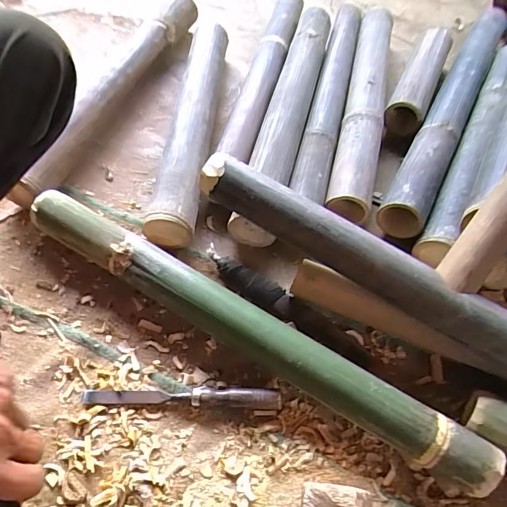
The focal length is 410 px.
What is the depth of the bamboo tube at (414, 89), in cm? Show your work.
Edge pixels: (441, 27), (395, 135)
Actual size ≈ 24.1 cm
Apparent size = sqrt((441 - 395)^2 + (135 - 27)^2) = 117 px
Distance from the camera = focal length * actual size / apparent size = 410 * 24.1 / 117 = 84.5 cm
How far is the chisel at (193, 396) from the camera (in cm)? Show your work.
Edge pixels: (81, 395), (281, 400)
Actual size ≈ 24.8 cm
Apparent size = sqrt((281 - 81)^2 + (400 - 395)^2) = 200 px
Distance from the camera = focal length * actual size / apparent size = 410 * 24.8 / 200 = 50.8 cm
